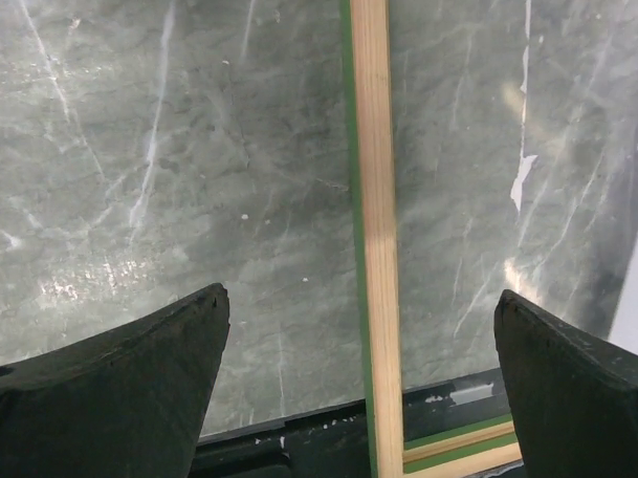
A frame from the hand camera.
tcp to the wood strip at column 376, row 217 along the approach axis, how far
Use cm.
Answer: It's 6.1 cm.
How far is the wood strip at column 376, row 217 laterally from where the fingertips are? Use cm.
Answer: 0.4 cm right, roughly.
